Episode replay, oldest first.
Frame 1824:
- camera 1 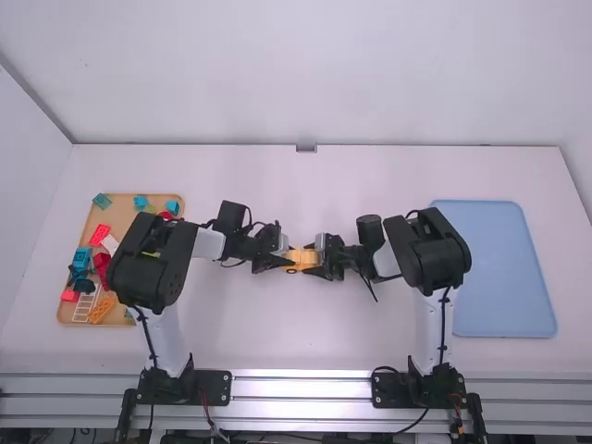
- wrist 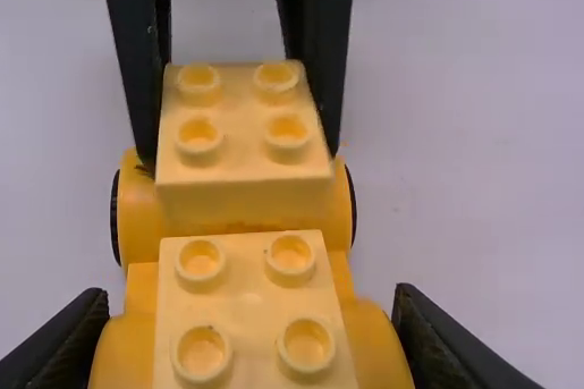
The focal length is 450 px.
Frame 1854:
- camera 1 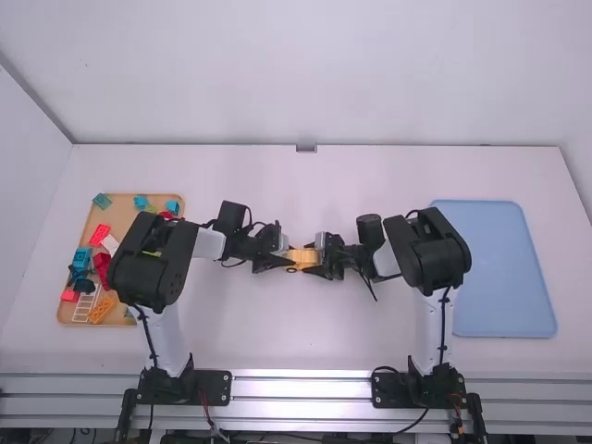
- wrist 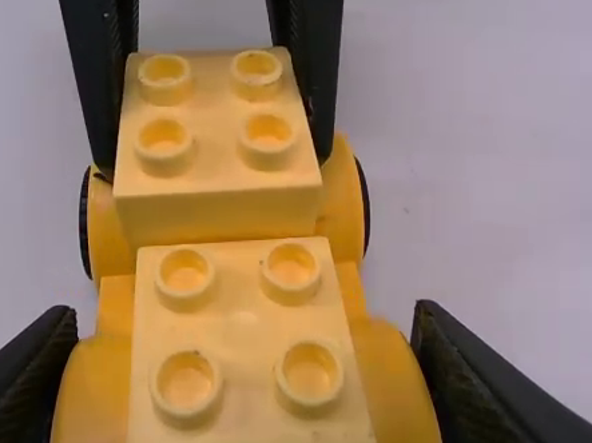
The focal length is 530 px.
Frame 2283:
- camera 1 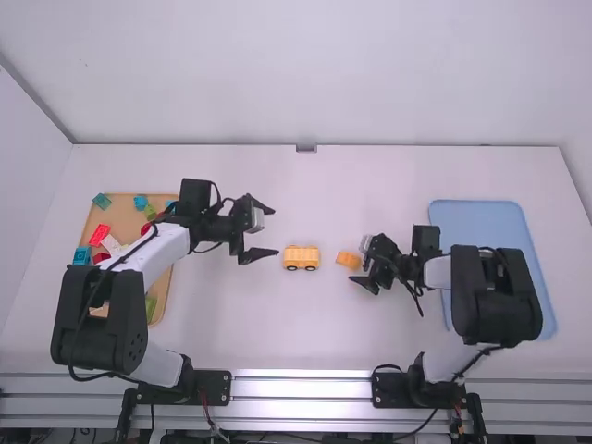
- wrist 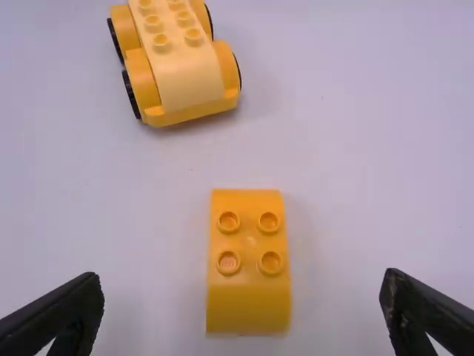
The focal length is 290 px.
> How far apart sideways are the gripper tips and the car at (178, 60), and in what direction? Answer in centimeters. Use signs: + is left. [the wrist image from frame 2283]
+2.9
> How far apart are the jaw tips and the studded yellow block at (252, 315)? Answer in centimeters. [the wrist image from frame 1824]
2.5
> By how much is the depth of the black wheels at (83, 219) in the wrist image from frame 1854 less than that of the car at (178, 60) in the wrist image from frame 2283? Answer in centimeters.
3.1
